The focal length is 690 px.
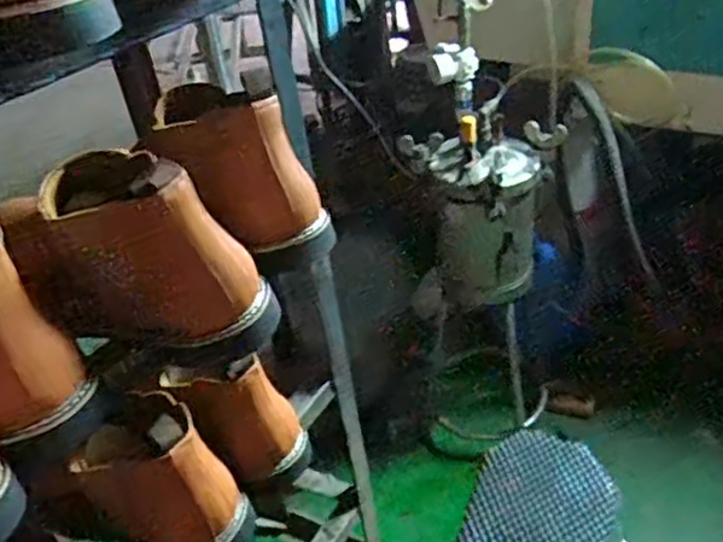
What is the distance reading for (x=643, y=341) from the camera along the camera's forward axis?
1.277 m

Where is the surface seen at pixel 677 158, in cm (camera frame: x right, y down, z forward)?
(59.3, -21.0, 121.5)

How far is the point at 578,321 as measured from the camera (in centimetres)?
137.9

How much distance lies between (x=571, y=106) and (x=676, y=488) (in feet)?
2.517

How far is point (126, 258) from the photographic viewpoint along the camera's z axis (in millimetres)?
553

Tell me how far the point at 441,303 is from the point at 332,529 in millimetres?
500

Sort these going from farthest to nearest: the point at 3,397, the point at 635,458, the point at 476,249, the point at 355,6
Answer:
the point at 355,6 → the point at 635,458 → the point at 476,249 → the point at 3,397

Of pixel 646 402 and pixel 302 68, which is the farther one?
pixel 302 68

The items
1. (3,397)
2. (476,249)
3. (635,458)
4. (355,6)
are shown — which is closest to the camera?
(3,397)

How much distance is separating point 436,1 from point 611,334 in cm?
77.9

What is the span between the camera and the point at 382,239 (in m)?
1.346

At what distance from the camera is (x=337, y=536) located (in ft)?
3.213

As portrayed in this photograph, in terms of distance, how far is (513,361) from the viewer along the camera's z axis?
1.295 m

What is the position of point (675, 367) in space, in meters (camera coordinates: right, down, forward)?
(0.577, 0.179, 1.204)

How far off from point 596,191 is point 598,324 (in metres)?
0.303

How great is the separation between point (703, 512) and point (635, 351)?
330 mm

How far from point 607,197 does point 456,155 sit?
0.499 metres

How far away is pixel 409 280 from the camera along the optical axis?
1352mm

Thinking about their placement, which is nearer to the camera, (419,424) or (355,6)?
(419,424)

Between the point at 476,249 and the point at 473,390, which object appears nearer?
the point at 476,249

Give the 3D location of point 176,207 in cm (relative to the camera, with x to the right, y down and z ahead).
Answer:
(-11.5, -4.1, 45.6)

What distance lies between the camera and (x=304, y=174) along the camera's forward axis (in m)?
0.577

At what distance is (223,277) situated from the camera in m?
0.483
